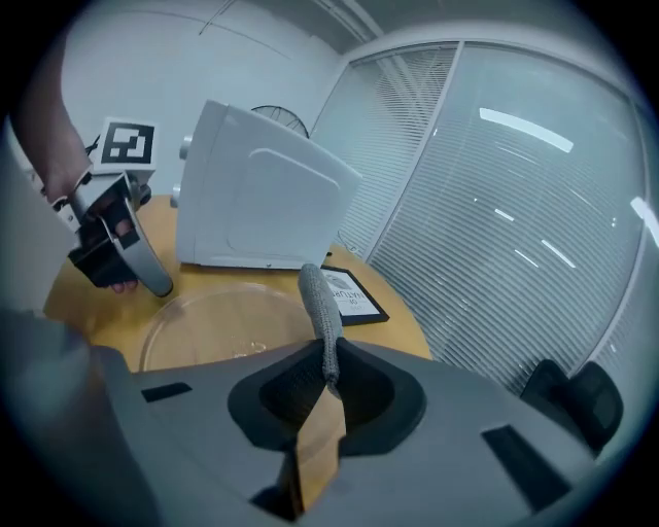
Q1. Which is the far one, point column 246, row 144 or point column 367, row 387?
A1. point column 246, row 144

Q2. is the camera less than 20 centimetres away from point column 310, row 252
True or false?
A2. false

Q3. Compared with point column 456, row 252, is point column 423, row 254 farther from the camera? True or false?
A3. true

